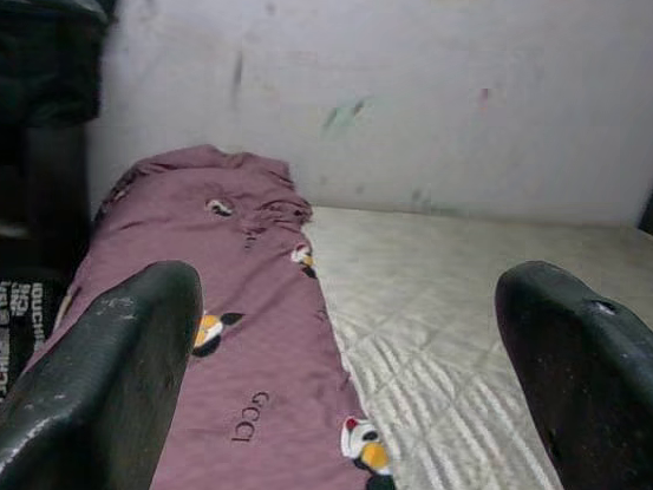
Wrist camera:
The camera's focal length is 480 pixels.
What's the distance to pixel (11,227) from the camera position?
38.6 in
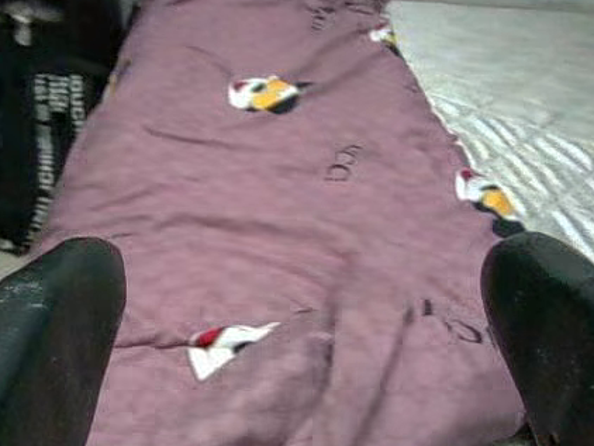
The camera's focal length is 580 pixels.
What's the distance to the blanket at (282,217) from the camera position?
20.2 in
